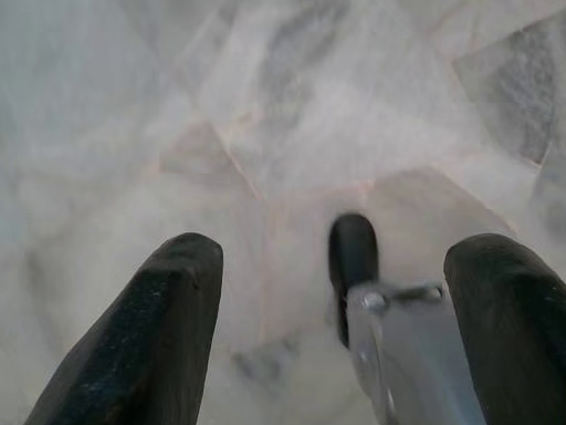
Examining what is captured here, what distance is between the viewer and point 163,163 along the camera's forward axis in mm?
649

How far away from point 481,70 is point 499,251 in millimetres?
632

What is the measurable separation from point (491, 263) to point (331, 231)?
55.8cm

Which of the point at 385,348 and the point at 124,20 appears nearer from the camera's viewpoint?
the point at 385,348

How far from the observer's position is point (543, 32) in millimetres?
625

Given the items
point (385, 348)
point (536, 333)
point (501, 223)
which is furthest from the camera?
point (501, 223)

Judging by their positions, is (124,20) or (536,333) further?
(124,20)

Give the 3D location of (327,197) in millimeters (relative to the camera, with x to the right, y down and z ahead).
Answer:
(64, -21, 637)

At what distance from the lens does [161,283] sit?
7.1 cm

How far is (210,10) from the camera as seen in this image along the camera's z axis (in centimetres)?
64.6

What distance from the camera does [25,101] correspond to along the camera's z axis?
0.661 meters

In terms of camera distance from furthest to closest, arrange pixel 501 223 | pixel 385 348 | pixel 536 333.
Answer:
pixel 501 223 → pixel 385 348 → pixel 536 333

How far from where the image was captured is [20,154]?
66.3 centimetres

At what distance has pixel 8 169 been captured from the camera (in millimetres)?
664

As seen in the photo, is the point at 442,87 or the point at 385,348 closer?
the point at 385,348

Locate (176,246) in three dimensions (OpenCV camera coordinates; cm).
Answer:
(-2.1, 0.7, 8.8)

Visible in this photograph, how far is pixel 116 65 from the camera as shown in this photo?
0.652m

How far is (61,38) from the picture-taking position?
657mm

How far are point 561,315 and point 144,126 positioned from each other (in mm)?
650

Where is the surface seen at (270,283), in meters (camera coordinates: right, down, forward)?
(-0.018, 0.103, 0.642)

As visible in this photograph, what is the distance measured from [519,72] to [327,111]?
0.916ft

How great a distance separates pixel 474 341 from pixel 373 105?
0.581m

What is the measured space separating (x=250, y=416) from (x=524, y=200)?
1.669 feet
